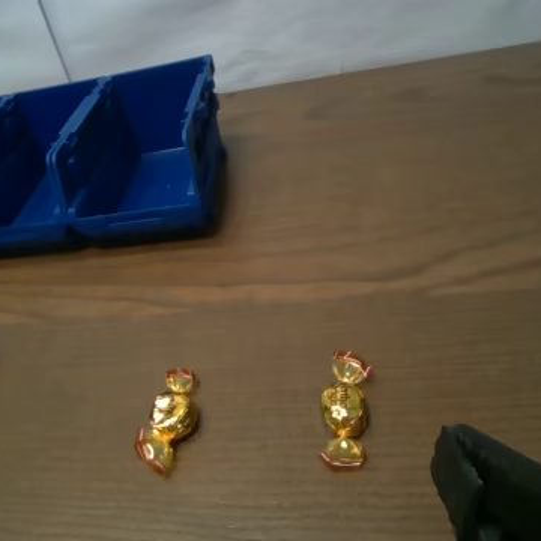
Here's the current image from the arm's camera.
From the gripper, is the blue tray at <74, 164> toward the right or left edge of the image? left
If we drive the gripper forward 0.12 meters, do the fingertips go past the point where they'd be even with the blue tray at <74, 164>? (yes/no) no
